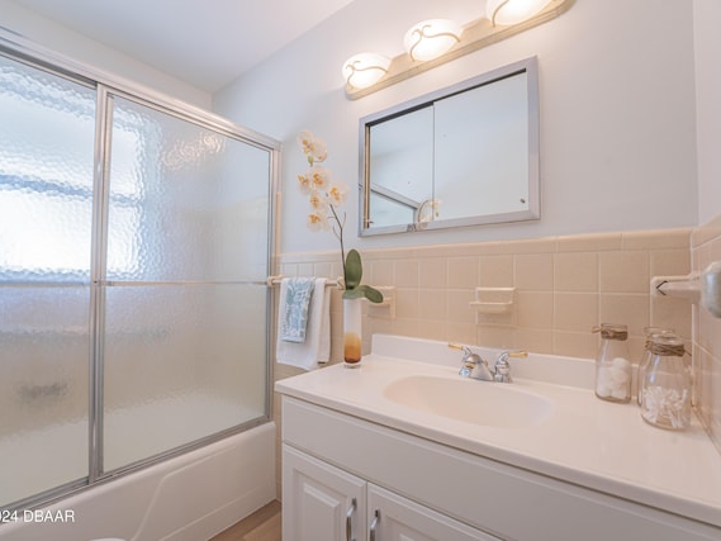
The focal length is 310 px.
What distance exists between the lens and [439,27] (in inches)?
41.2

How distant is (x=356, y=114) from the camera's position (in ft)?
4.47

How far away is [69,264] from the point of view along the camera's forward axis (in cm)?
111

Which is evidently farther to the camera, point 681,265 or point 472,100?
point 472,100

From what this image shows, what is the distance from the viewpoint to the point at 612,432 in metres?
0.56

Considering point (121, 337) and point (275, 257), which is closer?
point (121, 337)

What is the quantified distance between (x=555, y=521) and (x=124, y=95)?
176 centimetres

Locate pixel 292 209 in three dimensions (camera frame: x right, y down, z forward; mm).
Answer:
(-351, -321, 1647)

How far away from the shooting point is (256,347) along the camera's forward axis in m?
1.65

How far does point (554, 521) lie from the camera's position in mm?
472

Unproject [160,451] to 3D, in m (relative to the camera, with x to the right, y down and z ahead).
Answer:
(-0.79, 0.72, 1.28)

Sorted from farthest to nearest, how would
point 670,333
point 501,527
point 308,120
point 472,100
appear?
point 308,120 > point 472,100 > point 670,333 > point 501,527

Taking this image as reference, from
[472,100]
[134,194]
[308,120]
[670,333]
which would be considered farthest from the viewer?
[308,120]

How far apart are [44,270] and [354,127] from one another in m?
1.22

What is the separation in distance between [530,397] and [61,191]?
159 centimetres

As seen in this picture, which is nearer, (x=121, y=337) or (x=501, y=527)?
(x=501, y=527)

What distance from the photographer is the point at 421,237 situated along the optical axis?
45.3 inches

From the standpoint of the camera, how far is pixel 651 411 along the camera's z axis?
590 millimetres

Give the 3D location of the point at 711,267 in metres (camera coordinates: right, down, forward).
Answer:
(0.24, 0.00, 0.19)

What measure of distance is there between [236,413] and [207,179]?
1135mm

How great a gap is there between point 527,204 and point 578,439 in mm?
639

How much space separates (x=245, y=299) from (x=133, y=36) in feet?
4.86

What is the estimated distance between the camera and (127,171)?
4.07 ft
